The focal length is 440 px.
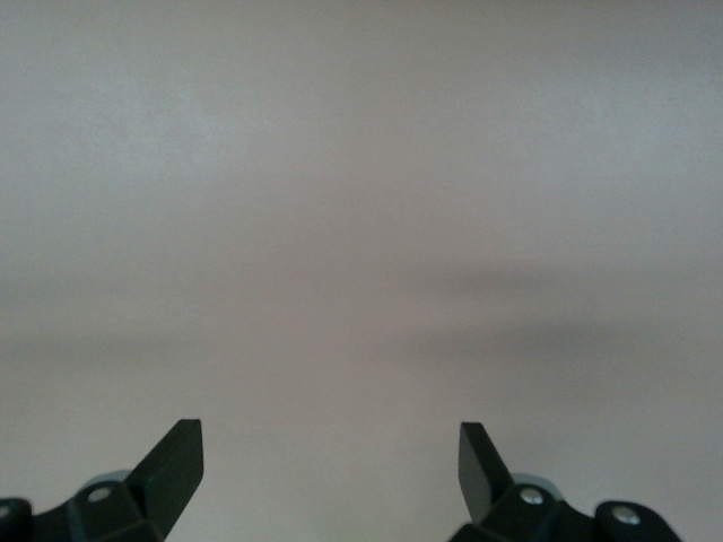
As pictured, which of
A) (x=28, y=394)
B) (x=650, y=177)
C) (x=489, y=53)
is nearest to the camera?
(x=489, y=53)

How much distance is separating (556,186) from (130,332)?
56.3 centimetres

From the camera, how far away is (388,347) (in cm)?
56.8

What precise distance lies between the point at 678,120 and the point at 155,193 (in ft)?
2.07

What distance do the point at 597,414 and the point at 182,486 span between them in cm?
60.8

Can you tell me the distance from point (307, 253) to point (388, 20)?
281 millimetres

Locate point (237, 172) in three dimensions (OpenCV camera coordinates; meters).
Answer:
(-0.150, -0.119, 0.517)

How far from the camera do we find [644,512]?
96 millimetres

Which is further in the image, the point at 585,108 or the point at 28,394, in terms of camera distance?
the point at 28,394

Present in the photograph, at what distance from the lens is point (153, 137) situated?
50.6 centimetres

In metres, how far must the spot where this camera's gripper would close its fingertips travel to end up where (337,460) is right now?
0.48

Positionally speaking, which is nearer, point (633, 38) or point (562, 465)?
point (633, 38)

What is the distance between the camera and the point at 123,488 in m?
0.11

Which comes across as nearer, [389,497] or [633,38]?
[633,38]

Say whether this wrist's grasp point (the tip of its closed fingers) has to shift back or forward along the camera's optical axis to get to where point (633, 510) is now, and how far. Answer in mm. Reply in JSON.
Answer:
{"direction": "back", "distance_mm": 68}

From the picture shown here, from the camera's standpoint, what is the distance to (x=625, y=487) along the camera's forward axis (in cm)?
61.9

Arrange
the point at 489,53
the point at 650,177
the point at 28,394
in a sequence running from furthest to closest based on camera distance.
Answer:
1. the point at 28,394
2. the point at 650,177
3. the point at 489,53

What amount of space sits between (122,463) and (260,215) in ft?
1.29

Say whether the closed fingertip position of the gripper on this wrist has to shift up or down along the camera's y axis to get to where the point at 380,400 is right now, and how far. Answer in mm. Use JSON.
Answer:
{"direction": "down", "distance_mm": 110}

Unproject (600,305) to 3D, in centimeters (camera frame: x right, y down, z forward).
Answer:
(30.6, 4.2, 56.3)

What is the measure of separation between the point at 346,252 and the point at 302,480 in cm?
32.8

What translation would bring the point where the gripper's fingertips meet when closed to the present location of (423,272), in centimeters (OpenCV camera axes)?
(8.4, -6.0, 38.4)

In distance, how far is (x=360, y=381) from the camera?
1.892 feet

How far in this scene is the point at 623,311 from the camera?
56.5 centimetres

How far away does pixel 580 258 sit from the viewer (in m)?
0.55

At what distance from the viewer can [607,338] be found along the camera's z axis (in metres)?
0.57

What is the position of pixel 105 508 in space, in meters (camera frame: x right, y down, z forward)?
(-0.060, 0.055, 0.101)
